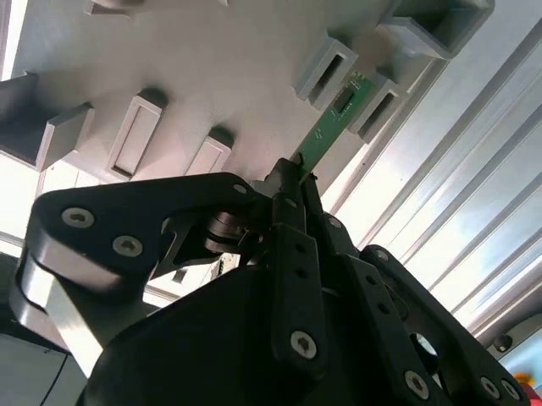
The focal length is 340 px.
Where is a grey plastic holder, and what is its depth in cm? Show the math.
Position in the image: (330, 63)
Edges: (309, 101), (342, 43)
Apparent size = √((342 − 309)² + (101 − 43)²) = 67 px
Actual size ≈ 3.4 cm
Distance = focal length × actual size / apparent size = 340 × 3.4 / 67 = 17.3 cm
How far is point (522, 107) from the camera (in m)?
0.214
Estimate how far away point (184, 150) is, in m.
0.221
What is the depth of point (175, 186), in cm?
10.2
